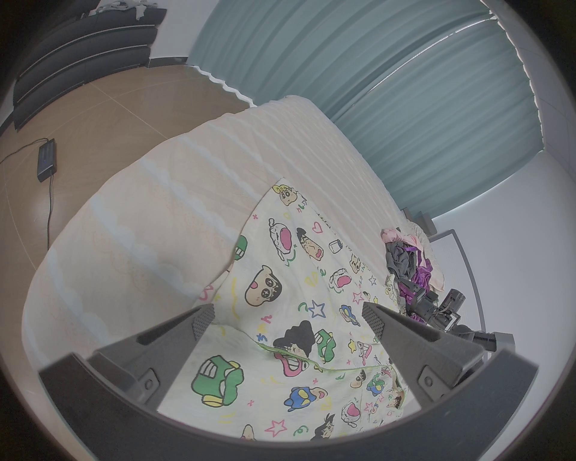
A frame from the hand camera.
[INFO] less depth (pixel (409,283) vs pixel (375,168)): Pixel (409,283).
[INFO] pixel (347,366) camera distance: 17 cm.
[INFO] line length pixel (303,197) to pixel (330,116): 135 cm.
